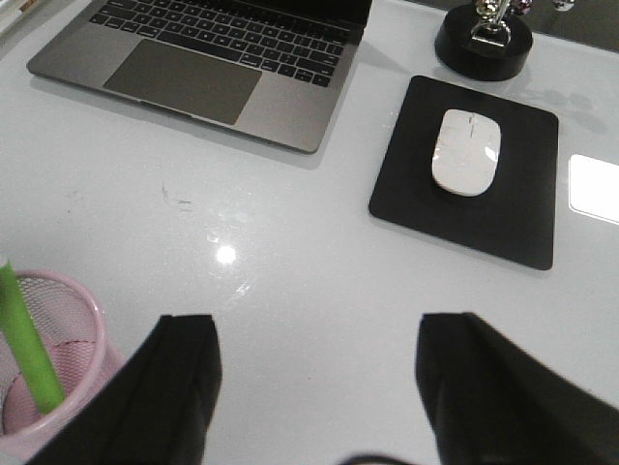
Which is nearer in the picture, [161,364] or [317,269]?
[161,364]

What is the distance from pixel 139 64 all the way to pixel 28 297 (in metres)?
0.30

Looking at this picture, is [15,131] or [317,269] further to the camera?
[15,131]

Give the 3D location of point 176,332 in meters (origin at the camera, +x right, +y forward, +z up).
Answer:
(-0.029, 0.105, -0.024)

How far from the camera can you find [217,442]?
0.31 m

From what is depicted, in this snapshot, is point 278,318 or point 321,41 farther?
point 321,41

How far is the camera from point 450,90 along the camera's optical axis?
526mm

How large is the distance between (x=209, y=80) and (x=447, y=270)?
0.30 meters

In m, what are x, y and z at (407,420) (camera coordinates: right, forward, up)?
(0.069, 0.328, -0.136)

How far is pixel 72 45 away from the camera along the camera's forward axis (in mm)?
497

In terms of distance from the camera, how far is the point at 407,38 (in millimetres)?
578

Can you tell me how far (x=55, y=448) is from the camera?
7.1 centimetres

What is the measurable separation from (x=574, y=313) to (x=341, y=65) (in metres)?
0.33

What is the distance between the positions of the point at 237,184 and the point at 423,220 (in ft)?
0.55

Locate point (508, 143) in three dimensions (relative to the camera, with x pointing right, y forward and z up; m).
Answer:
(0.205, 0.487, 0.079)

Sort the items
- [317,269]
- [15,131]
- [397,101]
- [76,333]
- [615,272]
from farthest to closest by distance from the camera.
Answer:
[397,101] → [15,131] → [615,272] → [317,269] → [76,333]

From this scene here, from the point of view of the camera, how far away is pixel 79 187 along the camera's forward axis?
16.18 inches

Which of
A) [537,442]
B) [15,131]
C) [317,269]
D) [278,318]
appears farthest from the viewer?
[15,131]

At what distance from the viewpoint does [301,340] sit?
353mm

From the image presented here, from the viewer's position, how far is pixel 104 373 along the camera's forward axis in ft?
0.82

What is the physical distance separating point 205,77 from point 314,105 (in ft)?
0.38

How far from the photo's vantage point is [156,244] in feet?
1.27
